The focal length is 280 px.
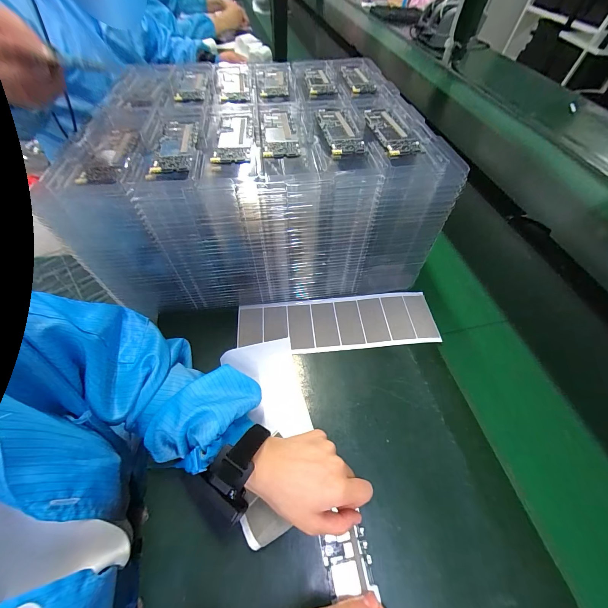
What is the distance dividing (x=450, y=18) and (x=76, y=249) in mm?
1557

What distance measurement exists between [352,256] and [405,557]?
32.6 centimetres

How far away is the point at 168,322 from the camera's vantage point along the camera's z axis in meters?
0.419

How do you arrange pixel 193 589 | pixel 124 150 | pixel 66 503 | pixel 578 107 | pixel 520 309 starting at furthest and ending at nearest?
pixel 578 107 > pixel 520 309 > pixel 124 150 > pixel 193 589 > pixel 66 503

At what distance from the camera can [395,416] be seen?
0.344 meters

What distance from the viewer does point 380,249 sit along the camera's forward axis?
36.5 cm

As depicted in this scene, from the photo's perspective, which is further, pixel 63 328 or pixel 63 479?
pixel 63 328

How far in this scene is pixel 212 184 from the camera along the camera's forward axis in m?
0.303

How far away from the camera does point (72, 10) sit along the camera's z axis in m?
0.646

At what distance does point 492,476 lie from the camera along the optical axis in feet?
0.996

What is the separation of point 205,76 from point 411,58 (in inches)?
48.20

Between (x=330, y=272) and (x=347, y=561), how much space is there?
316mm

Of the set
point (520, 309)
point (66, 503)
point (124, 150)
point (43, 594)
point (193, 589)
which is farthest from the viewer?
point (520, 309)

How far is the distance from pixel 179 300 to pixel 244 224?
0.550ft

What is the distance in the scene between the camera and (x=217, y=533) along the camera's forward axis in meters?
0.283

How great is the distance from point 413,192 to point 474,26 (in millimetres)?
1156

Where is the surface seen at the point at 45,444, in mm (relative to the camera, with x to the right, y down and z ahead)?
(-187, 102, 202)

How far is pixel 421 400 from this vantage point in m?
0.355

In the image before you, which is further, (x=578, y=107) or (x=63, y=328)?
(x=578, y=107)

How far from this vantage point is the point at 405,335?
40.2cm

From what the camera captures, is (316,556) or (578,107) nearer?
(316,556)

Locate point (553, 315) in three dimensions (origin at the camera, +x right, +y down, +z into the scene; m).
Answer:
(0.466, 0.021, 0.523)

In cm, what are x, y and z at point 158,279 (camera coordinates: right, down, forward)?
(-18.8, -3.1, 36.2)
